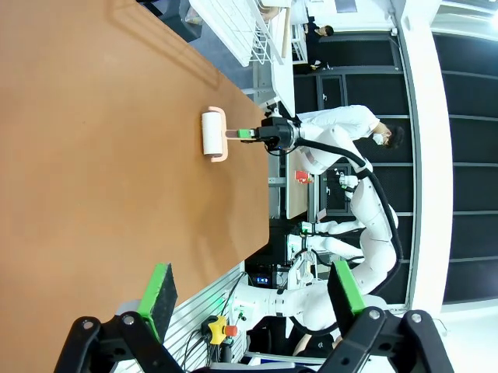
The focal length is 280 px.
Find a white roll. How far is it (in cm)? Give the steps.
Position in the image: (212, 118)
Edge pixels: (211, 112), (213, 154)
Size in the image = sqrt((213 - 211)^2 + (154 - 112)^2) = 42 px
Real size ≈ 10.2 cm
Distance from the camera = focal length * real size / size in the image = 280 * 10.2 / 42 = 68.0 cm
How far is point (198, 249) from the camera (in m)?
0.649
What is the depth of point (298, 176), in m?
2.277
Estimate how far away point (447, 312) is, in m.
3.317
